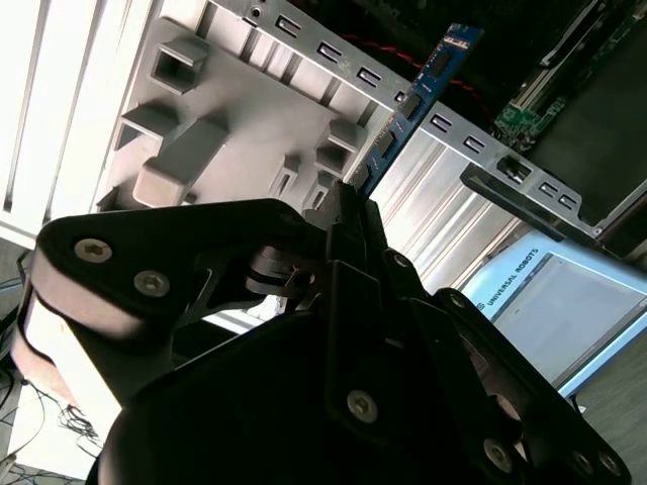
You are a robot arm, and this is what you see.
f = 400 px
**Question:** Say the depth of the surface at x=277, y=111.
**Answer:** about 36.5 cm

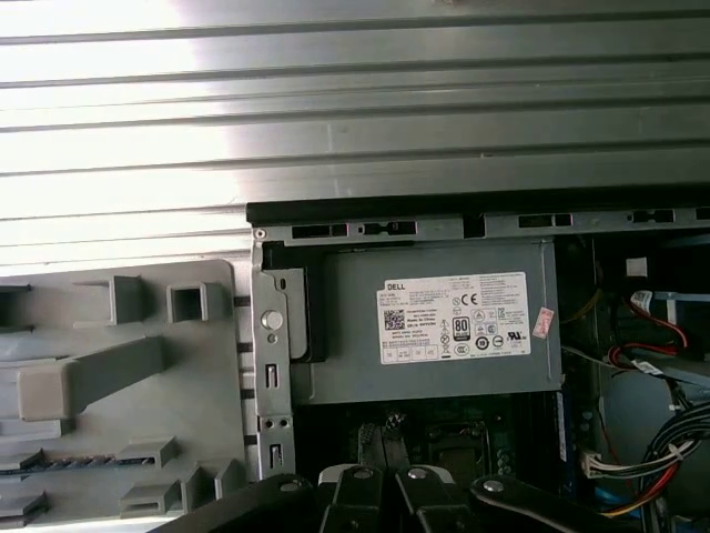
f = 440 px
**Question:** Say the depth of the surface at x=277, y=72.
**Answer:** about 38.5 cm

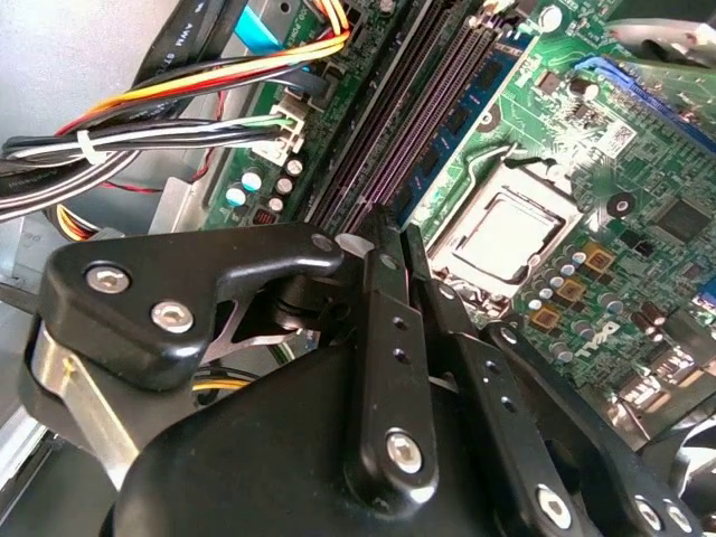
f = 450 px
**Question:** Say the depth of the surface at x=540, y=415.
**Answer:** about 10.3 cm

